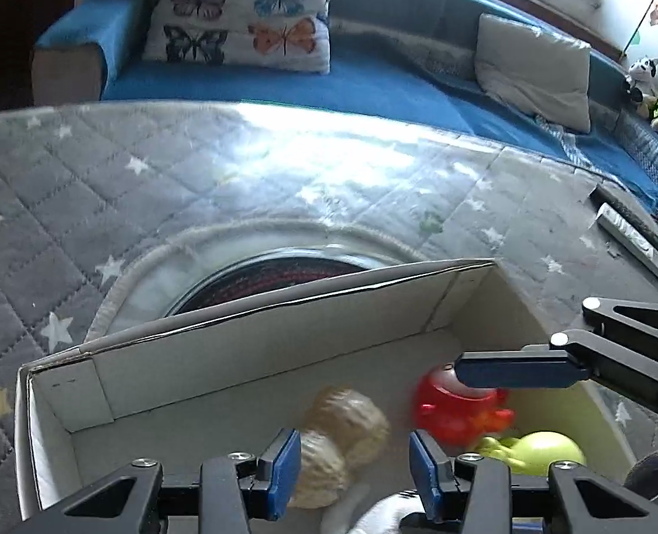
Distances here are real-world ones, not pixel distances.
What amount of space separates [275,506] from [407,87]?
61.42 inches

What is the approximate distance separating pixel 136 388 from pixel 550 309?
0.34 metres

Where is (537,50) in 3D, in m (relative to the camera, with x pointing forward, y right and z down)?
(1.591, 0.881, -0.995)

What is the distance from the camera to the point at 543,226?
0.45 m

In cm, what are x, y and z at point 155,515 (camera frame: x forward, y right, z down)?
(7.5, -3.7, 5.0)

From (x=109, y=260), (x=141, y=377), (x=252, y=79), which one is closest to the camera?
(x=141, y=377)

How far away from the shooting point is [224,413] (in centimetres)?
23.2

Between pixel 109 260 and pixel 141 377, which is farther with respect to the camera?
pixel 109 260

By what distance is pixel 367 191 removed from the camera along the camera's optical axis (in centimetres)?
40.4

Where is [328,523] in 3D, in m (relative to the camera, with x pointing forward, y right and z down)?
(0.193, -0.002, 0.129)

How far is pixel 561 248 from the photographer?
0.43m

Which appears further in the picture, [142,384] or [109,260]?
[109,260]

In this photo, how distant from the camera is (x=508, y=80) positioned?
166.7cm

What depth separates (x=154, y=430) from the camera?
0.21 metres

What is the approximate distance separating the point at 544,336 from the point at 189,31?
54.78 inches

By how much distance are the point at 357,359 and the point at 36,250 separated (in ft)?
0.83

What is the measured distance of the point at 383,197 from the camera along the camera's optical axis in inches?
15.87

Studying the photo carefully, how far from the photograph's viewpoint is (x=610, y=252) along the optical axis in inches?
18.41

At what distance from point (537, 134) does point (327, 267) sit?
153.3 cm

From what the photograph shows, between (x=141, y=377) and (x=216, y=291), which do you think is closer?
(x=141, y=377)

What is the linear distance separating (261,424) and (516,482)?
0.567 feet

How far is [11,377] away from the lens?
8.29 inches

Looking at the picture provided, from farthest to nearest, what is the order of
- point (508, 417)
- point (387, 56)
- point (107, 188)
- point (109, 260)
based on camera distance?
1. point (387, 56)
2. point (107, 188)
3. point (109, 260)
4. point (508, 417)
